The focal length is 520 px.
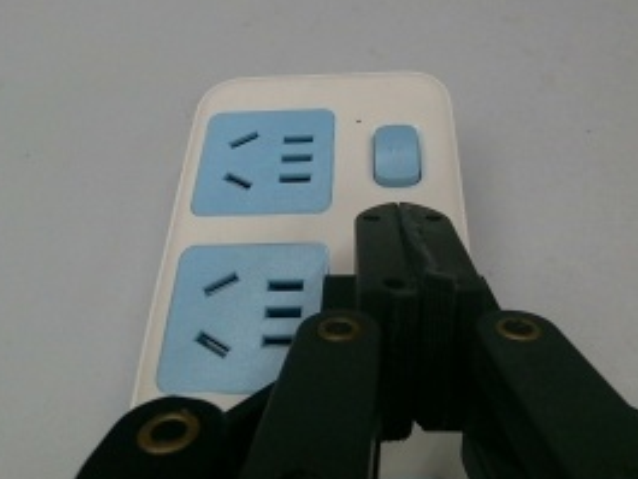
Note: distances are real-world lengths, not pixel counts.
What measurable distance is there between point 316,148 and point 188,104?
7.4 centimetres

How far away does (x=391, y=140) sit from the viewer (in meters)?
0.128

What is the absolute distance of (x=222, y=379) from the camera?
0.105m

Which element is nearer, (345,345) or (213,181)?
(345,345)

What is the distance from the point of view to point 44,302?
15.5cm

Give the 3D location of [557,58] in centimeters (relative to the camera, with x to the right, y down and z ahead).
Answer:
(8.4, -6.3, 17.7)

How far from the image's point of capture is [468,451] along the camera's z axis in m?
0.076

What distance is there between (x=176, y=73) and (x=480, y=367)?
0.544 ft

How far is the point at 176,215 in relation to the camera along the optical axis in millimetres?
128

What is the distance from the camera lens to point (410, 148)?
127 mm

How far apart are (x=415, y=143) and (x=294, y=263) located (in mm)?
42

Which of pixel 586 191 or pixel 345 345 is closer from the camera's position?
pixel 345 345

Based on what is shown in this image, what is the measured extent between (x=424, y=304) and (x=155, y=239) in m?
0.106

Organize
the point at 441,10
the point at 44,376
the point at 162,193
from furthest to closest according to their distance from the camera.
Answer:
the point at 441,10 → the point at 162,193 → the point at 44,376

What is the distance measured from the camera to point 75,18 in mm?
222

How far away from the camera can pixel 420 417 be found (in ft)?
0.258

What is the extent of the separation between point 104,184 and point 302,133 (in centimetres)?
7.6

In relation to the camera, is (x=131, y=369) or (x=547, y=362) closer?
(x=547, y=362)

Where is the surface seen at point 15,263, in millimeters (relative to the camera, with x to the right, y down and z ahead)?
(-90, 7, 164)

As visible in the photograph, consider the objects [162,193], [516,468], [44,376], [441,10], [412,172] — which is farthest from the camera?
[441,10]

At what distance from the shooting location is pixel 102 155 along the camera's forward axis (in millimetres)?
181

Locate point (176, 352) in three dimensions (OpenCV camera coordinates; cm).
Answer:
(-2.9, 2.3, 10.9)

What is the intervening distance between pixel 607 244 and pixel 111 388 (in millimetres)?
138
